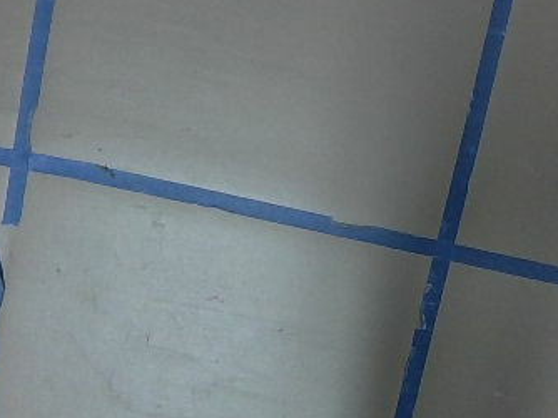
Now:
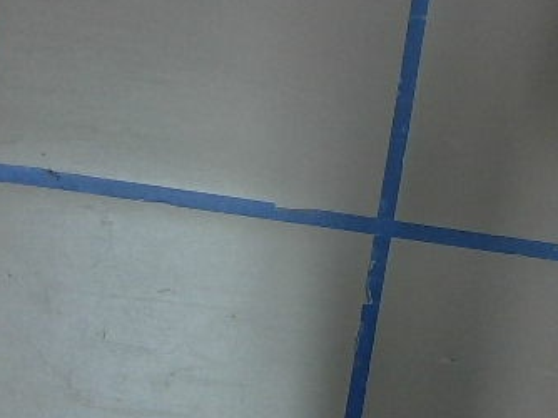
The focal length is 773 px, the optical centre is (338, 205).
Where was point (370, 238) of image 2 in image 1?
[427, 260]
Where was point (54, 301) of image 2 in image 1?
[100, 300]
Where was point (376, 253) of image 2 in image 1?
[433, 276]
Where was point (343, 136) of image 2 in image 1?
[408, 152]
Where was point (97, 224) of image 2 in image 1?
[149, 226]
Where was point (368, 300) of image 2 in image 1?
[421, 324]
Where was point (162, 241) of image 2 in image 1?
[214, 248]
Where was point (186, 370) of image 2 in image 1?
[228, 381]
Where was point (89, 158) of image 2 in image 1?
[145, 157]
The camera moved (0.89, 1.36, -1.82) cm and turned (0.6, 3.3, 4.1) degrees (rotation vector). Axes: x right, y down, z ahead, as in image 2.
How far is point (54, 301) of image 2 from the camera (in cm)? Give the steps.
Same point in image 1: (100, 300)
Lens distortion: small
Corrected for the turn = (100, 300) rotated by (-0.6, -3.3, -4.1) degrees = (58, 329)
Disparity in y = 329 - 301 = 28 px
Pixels from centre = 329 - 205 = 124 px
Depth = (focal length × move down - pixels from centre × move ahead) / disparity = (773 × 1.36 - 124 × (-1.82)) / 28 = (1051.28 - (-225.68)) / 28 = 1276.96 / 28 = 45.6 cm
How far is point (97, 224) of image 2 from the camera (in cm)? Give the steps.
Same point in image 1: (149, 226)
Lens distortion: small
Corrected for the turn = (149, 226) rotated by (-0.6, -3.3, -4.1) degrees = (103, 250)
Disparity in y = 250 - 224 = 26 px
Pixels from centre = 250 - 205 = 45 px
Depth = (focal length × move down - pixels from centre × move ahead) / disparity = (773 × 1.36 - 45 × (-1.82)) / 26 = (1051.28 - (-81.9)) / 26 = 1133.18 / 26 = 43.6 cm
